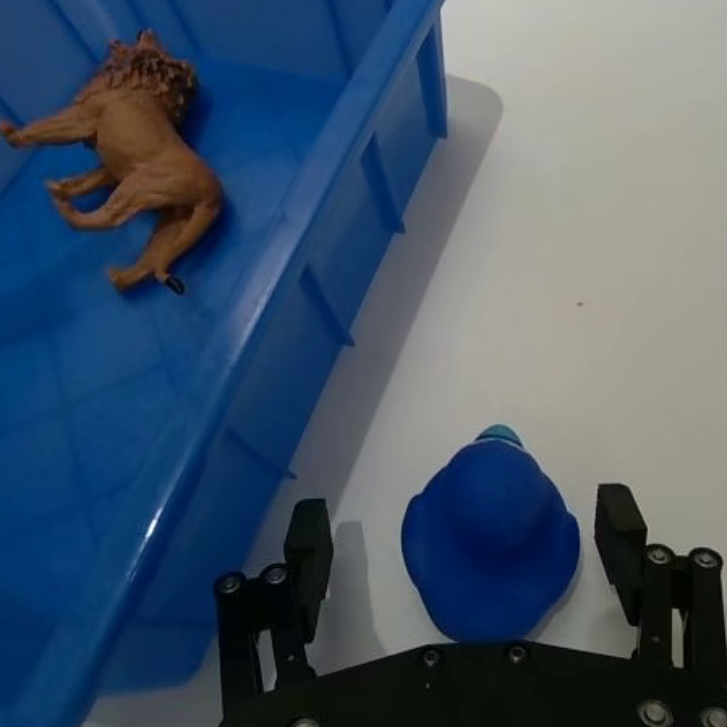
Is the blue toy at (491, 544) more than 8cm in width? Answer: No.
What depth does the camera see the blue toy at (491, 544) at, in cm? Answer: 15.2cm.
